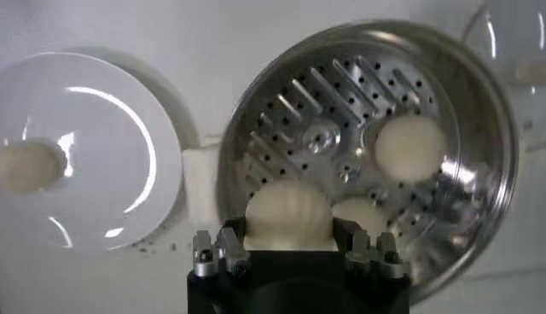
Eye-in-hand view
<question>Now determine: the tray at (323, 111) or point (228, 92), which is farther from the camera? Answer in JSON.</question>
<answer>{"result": "point (228, 92)"}</answer>
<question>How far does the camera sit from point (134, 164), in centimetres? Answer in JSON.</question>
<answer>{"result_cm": 46.4}</answer>
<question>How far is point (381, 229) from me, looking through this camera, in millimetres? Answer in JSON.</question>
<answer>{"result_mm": 316}</answer>
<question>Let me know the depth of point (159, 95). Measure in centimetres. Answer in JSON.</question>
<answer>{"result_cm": 44.4}</answer>
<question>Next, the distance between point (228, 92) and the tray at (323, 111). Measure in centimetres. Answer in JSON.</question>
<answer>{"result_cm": 19.1}</answer>
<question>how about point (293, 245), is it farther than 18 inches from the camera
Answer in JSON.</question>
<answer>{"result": false}</answer>
